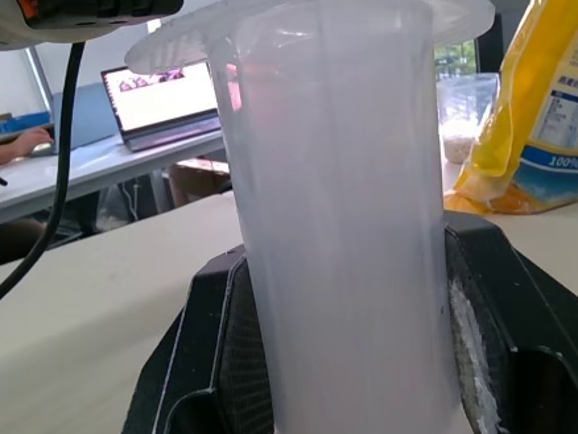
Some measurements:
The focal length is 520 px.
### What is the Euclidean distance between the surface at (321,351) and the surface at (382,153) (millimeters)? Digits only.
31

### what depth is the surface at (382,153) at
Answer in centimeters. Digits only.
7.5

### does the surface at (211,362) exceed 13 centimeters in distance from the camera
no

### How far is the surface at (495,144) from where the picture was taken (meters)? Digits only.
0.413

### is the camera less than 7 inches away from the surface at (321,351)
yes

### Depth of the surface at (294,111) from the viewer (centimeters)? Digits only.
7.4

